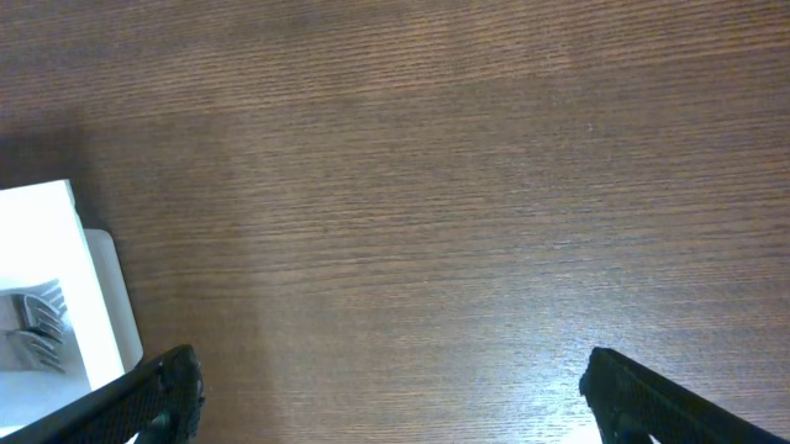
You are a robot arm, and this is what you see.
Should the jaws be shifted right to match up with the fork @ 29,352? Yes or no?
no
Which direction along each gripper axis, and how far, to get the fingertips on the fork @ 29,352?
left by 21.4 centimetres, down by 9.6 centimetres and forward by 10.7 centimetres
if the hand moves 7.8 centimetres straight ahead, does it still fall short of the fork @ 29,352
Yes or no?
yes
